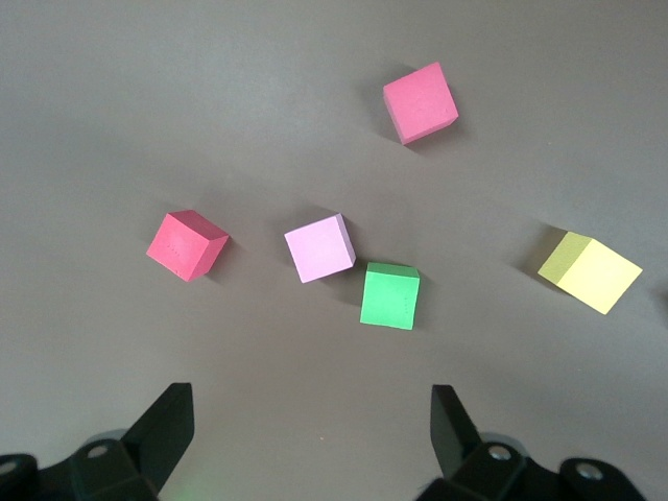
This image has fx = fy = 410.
[request] In this image, should the gripper shift left or right to widen the gap between itself and the pale pink foam cube at pixel (189, 242)?
[reply] right
[request] Which direction in the image, down or up, should the green foam cube at pixel (390, 284) be moved toward the block at pixel (419, 99)?
[reply] up
[request] in this photo, which way does the pale pink foam cube at pixel (189, 242) have to slide to end up at the green foam cube at pixel (390, 284): right or left?
[reply] right
[request] Moving the block at pixel (419, 99) horizontally to reach the pale pink foam cube at pixel (189, 242): right or left?
[reply] left
[request] Up or down in the image: which way must the pale pink foam cube at pixel (189, 242) move to reach the block at pixel (419, 99)?
[reply] up
